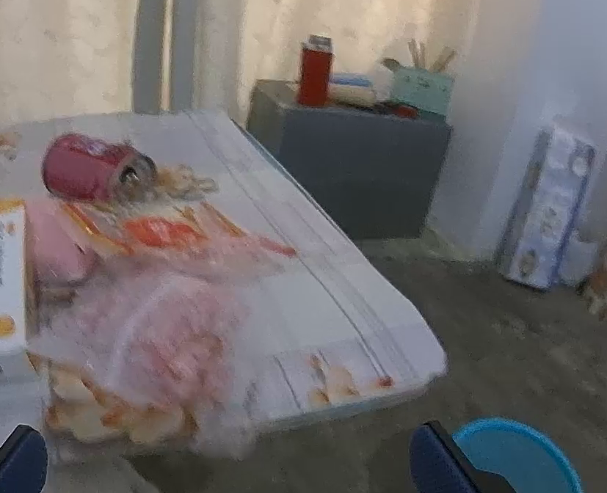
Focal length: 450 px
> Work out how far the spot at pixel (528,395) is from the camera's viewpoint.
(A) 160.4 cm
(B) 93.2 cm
B
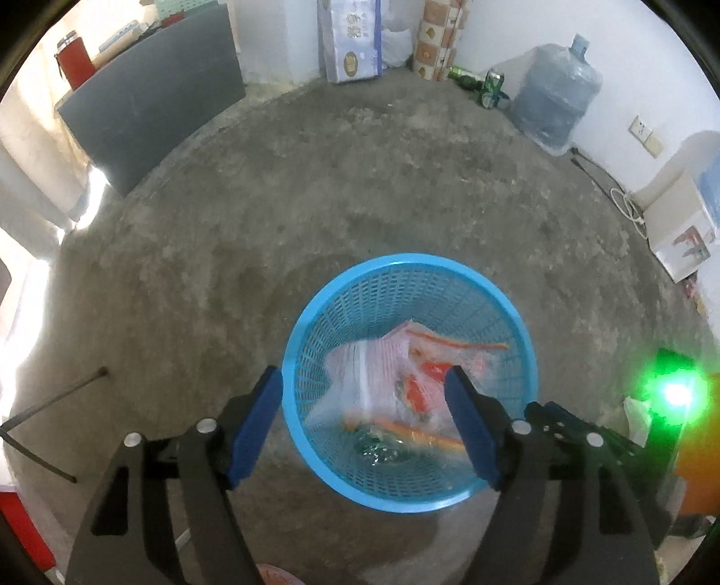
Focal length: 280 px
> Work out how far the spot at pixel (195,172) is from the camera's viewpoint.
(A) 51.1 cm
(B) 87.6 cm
A
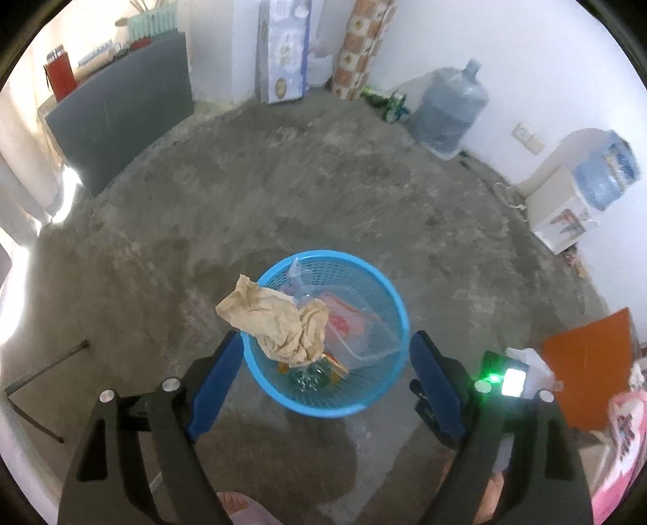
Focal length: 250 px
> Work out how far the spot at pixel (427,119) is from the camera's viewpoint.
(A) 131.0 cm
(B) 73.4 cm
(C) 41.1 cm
B
